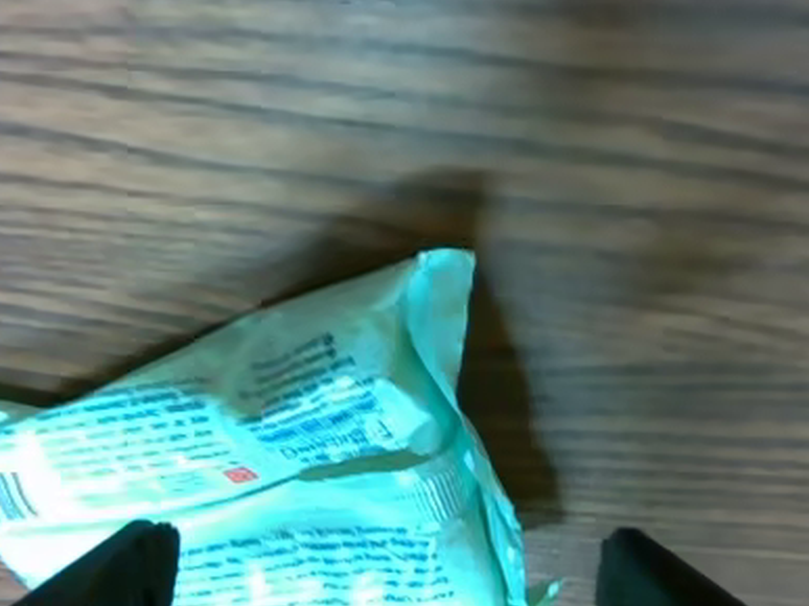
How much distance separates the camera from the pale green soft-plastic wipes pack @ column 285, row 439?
11.6 cm
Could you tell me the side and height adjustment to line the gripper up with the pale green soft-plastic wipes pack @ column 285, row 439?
Left: 1.8 cm, then up: 0.3 cm
